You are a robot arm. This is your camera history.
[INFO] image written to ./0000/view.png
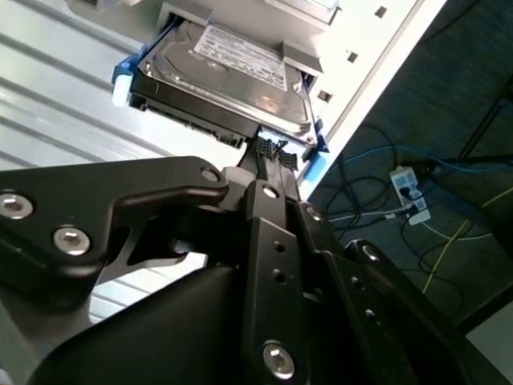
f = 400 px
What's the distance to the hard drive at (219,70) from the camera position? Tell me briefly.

Roughly 0.23 meters.

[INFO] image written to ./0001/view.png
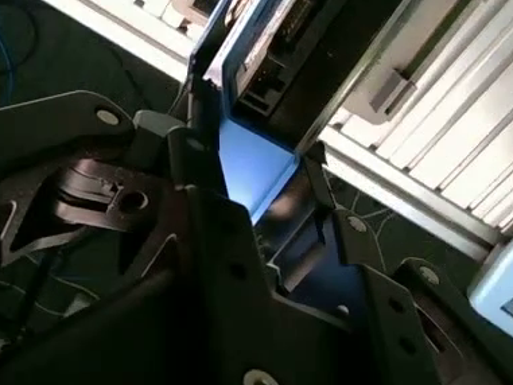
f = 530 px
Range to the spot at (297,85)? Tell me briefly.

0.13 meters from the camera.

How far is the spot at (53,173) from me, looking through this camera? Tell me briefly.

I'd say 0.10 meters.

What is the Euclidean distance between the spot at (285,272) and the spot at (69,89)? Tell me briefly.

That's roughly 1.28 meters.

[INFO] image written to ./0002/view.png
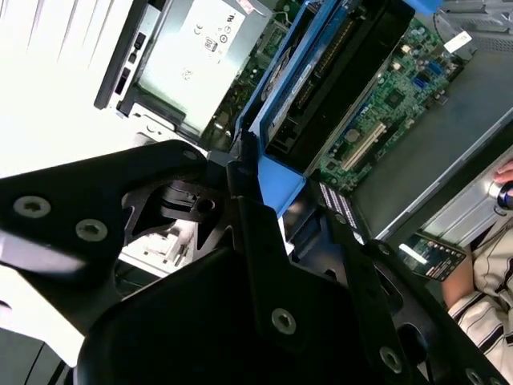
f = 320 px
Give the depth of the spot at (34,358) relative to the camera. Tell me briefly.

Its depth is about 1.03 meters.

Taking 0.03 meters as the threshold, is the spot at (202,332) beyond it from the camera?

yes

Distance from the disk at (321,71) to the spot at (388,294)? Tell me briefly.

About 0.10 meters apart.

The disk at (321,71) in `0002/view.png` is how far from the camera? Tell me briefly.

That's 0.14 meters.

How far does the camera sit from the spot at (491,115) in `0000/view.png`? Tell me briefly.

Roughly 1.20 meters.

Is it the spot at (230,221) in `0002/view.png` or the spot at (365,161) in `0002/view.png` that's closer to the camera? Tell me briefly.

The spot at (230,221) in `0002/view.png`, it seems.

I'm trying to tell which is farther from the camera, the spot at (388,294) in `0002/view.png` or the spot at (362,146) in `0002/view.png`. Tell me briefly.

The spot at (362,146) in `0002/view.png`, by depth.

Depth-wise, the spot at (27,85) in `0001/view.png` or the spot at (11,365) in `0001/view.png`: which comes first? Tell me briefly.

It looks like the spot at (11,365) in `0001/view.png` is nearer.

